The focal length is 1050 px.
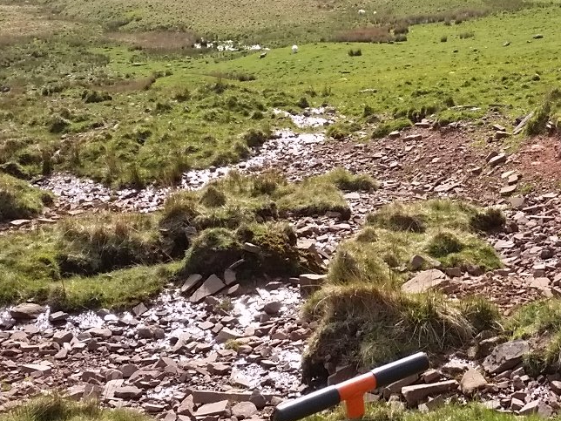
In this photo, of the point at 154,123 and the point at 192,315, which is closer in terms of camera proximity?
the point at 192,315

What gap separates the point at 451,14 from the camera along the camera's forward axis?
170 feet

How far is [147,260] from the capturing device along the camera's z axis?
691 inches

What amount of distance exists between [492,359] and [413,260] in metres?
3.35

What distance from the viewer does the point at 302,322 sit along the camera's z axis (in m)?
14.2

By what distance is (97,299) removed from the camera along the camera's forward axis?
16099 millimetres

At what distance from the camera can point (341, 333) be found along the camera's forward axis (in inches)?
524

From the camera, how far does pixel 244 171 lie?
23238 mm

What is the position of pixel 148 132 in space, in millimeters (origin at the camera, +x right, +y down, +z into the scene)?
(-3210, -1979, 27292)

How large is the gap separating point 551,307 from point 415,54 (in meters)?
28.4

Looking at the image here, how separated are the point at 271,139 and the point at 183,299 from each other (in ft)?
35.4

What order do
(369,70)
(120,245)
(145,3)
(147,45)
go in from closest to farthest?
(120,245) < (369,70) < (147,45) < (145,3)

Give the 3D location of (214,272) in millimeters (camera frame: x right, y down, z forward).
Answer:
(-927, 902, 16303)

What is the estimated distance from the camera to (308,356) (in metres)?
13.2

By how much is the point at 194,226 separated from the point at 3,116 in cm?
1657

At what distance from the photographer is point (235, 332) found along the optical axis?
14.6 metres

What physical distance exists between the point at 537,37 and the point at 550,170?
72.0 feet

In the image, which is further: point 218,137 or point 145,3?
point 145,3

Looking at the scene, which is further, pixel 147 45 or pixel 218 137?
pixel 147 45

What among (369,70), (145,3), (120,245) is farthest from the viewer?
(145,3)

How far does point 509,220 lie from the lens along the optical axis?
17.0m

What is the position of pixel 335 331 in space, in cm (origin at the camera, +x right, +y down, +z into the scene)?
(72, 150, 1335)

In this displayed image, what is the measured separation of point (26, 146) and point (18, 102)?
30.6ft
